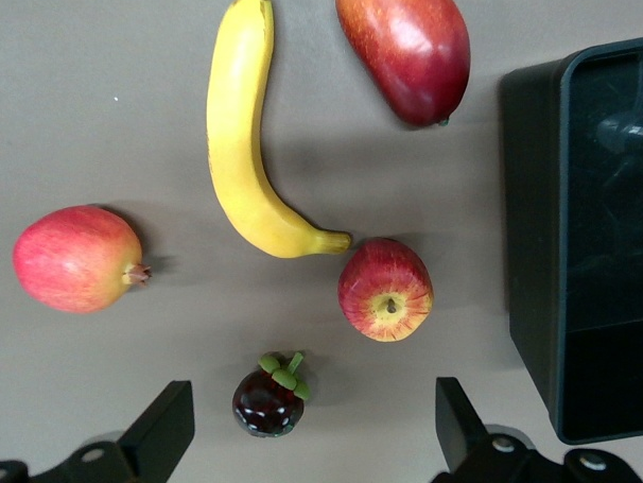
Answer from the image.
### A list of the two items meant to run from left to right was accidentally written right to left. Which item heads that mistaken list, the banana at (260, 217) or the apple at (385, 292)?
the apple

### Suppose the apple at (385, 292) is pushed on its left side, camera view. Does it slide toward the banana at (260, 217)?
no

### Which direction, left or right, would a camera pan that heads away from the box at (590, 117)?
left

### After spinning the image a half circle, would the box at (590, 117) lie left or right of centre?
left

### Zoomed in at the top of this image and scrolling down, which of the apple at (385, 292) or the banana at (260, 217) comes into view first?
the banana

